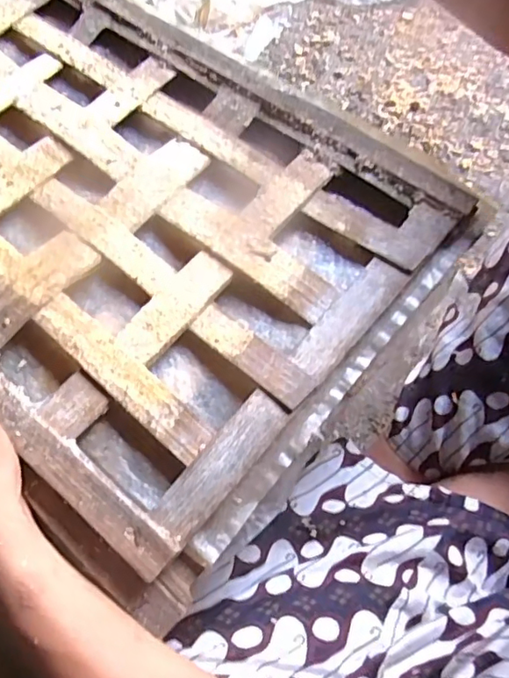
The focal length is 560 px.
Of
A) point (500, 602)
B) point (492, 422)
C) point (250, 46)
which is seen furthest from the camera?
point (250, 46)

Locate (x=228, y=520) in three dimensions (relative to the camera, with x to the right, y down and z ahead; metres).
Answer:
(-0.018, 0.100, 0.317)

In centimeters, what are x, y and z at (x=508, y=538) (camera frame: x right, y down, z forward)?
(17.1, 13.6, 41.6)

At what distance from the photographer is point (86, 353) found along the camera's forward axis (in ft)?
1.113

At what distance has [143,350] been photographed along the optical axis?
34.7 cm

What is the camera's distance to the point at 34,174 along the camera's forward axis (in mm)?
404

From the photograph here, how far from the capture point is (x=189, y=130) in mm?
426

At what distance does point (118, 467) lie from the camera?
12.79 inches

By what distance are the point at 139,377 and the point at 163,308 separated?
0.051 metres

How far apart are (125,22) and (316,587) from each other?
1.540 feet

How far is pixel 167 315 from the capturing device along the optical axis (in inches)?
14.06

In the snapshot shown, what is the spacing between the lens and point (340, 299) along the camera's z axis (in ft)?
1.206

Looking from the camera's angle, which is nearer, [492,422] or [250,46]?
[492,422]

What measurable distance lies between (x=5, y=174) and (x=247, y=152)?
18.3 cm

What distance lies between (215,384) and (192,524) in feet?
0.283

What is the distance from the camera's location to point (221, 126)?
429 mm

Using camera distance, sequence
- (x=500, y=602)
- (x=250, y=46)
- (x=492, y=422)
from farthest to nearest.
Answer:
(x=250, y=46) → (x=492, y=422) → (x=500, y=602)

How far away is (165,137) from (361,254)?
183mm

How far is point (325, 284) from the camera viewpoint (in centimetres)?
37.1

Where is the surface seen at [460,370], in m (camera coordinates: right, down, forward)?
(0.155, 0.023, 0.459)

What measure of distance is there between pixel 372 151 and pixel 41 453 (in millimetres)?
303

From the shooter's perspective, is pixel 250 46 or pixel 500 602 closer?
pixel 500 602
